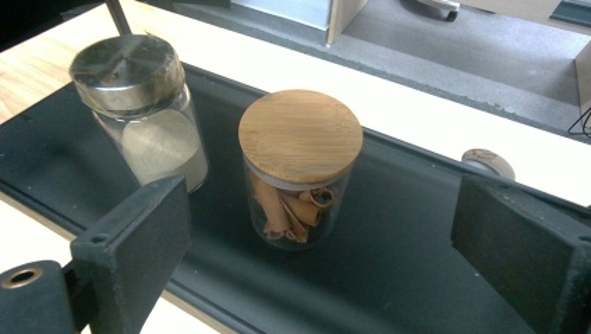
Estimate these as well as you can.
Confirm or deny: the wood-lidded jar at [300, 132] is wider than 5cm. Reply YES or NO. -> YES
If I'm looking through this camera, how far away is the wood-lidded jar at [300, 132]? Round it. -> From the lens, the wood-lidded jar at [300, 132] is about 16cm away.
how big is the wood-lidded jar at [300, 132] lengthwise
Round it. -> The longest side of the wood-lidded jar at [300, 132] is approximately 10cm.
